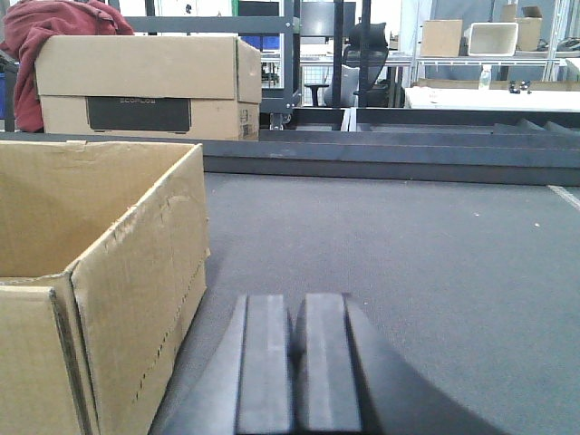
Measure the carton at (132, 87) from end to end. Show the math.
True size ~ 52.7 cm
Endpoints: (37, 87), (260, 87)
Size in pixels = 260 - 37 = 223 px
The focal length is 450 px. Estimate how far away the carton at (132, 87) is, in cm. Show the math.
Depth = focal length * true size / size in pixels = 450 * 52.7 / 223 = 106.3 cm
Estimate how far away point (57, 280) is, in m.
0.244
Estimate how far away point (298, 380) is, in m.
0.082
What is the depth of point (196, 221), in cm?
49.5
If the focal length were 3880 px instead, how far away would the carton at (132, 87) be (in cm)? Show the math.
Depth = focal length * true size / size in pixels = 3880 * 52.7 / 223 = 916.9 cm
